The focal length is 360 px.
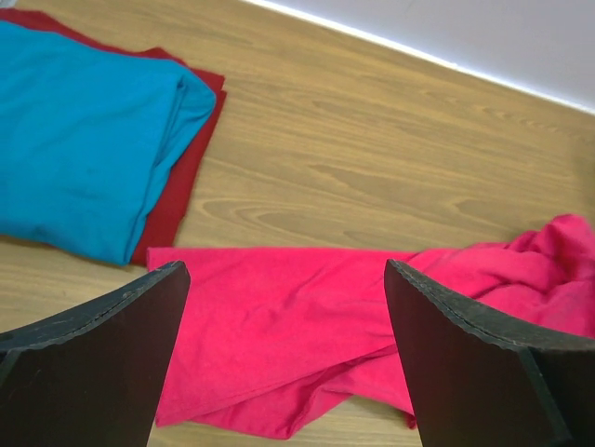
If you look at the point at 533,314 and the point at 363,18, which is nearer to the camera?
the point at 533,314

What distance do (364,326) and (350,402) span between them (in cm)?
7.0

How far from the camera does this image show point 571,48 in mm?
508

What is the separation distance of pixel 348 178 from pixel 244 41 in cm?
22.5

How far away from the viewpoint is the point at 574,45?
50.3 centimetres

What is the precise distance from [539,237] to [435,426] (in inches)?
15.86

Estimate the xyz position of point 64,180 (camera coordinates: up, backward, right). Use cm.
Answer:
(4.2, -31.1, -20.3)

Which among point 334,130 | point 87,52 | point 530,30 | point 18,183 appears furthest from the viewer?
point 530,30

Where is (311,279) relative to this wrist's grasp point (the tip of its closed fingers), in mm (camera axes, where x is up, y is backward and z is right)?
(-35, -214, 18)

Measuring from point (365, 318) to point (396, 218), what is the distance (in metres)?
0.13

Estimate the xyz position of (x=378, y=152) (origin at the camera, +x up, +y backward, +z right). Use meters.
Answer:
(0.094, -0.449, 0.097)

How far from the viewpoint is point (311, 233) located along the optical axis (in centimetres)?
38.6

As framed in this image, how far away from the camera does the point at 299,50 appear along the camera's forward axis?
0.48 metres

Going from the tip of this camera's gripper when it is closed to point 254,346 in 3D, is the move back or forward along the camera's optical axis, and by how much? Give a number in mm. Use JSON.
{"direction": "forward", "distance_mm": 178}

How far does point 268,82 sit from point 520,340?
1.440ft

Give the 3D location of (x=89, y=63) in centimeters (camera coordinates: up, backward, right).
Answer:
(16.4, -35.8, -20.9)

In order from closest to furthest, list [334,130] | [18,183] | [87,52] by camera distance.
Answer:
[18,183]
[87,52]
[334,130]

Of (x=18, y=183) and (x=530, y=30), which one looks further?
(x=530, y=30)

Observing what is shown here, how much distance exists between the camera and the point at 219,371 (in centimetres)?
31.5

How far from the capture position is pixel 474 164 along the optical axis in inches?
18.95

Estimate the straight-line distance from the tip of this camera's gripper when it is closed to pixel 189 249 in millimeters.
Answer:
212

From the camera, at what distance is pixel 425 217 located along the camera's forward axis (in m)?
0.43

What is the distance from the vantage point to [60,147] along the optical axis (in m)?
0.32

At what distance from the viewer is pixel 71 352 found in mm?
74

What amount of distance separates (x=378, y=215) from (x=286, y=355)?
0.608 ft

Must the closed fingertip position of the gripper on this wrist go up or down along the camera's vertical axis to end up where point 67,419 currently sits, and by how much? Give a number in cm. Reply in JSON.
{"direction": "down", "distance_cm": 2.3}

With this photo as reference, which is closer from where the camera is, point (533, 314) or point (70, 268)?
point (70, 268)
